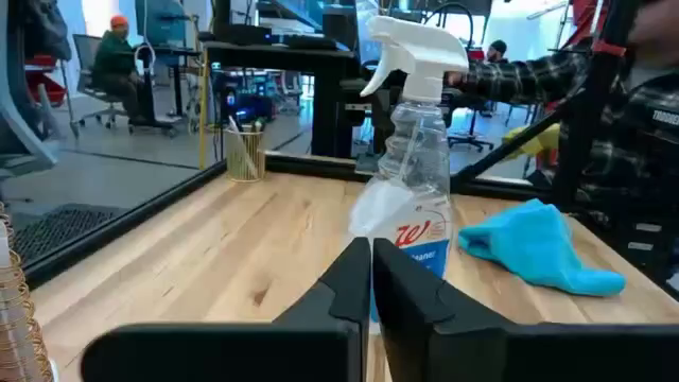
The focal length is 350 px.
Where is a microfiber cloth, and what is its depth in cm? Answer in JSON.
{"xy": [520, 239], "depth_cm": 43.9}
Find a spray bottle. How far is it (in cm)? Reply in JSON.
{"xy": [401, 212], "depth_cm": 28.2}
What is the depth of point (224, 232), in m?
0.50
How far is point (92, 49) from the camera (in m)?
3.95
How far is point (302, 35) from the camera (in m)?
1.01
